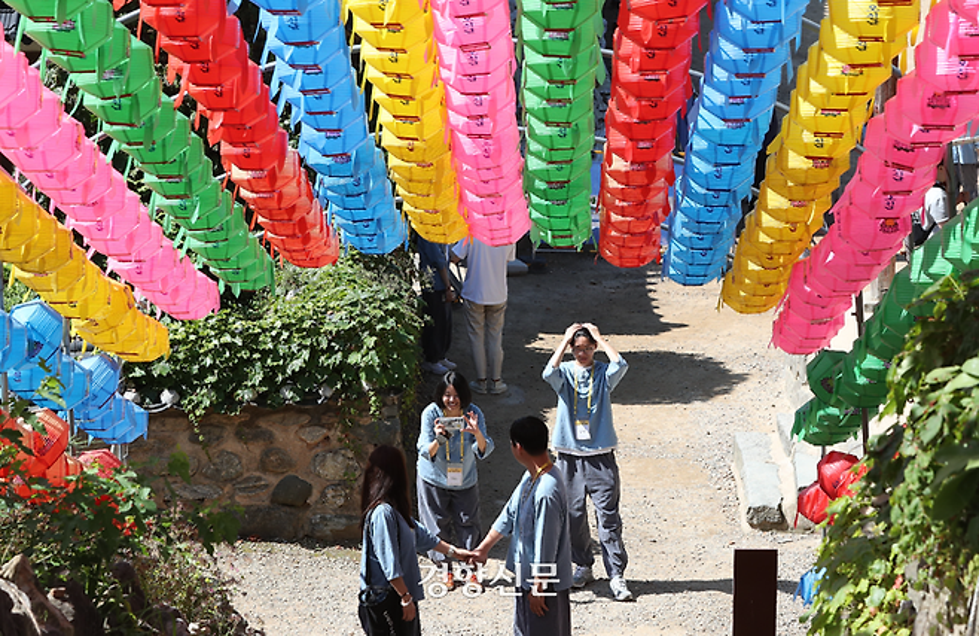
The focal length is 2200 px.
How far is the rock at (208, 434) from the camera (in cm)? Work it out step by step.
Endpoints: (189, 433), (223, 437)
Physical span ≈ 21.6 cm
Span in the image = √((223 − 189)² + (437 − 433)²) = 34 px
Depth = focal length × physical span / span in the image = 2200 × 21.6 / 34 = 1397.6 cm
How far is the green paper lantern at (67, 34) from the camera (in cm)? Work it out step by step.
Endpoints: (27, 34), (111, 8)
Physical span ≈ 26.9 cm
Span in the image = √((111 − 27)² + (34 − 8)²) = 88 px
Depth = focal length × physical span / span in the image = 2200 × 26.9 / 88 = 672.5 cm
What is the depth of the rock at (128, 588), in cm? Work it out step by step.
Endpoints: (117, 561), (143, 609)
Physical span ≈ 18.0 cm
Span in the image = √((143 − 117)² + (609 − 561)²) = 55 px
Depth = focal length × physical span / span in the image = 2200 × 18.0 / 55 = 720.0 cm
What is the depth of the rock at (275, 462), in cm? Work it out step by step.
Endpoints: (259, 462), (295, 462)
Physical span ≈ 22.6 cm
Span in the image = 295 − 259 = 36 px
Depth = focal length × physical span / span in the image = 2200 × 22.6 / 36 = 1381.1 cm
